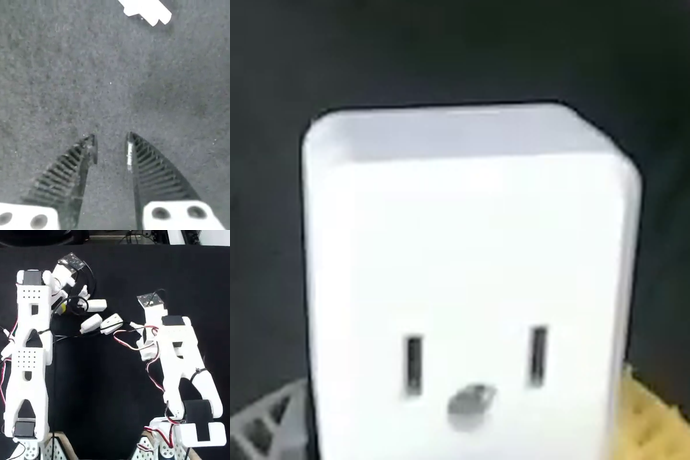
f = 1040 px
Judging by eye, point column 399, row 262 is 11 cm from the camera.
The distance from the camera to point column 638, row 79 exceeds that to point column 344, row 324 by 6 cm.
The straight-line distance between point column 638, row 79 and the white outlet socket located at column 467, row 347 is 8 cm.
Between point column 640, row 116 and the white outlet socket located at column 467, row 347, the nearer to the camera turns out to be the white outlet socket located at column 467, row 347.
